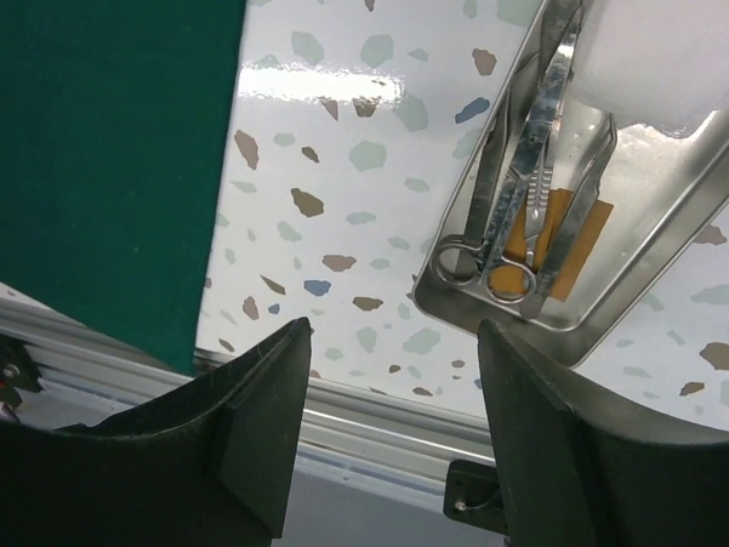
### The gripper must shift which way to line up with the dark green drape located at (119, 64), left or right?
left

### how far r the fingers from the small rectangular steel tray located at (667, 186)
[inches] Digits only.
5.2

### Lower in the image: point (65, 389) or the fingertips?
point (65, 389)

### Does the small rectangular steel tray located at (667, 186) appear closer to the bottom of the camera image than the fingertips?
no

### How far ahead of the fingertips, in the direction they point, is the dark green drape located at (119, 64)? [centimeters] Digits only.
14.9

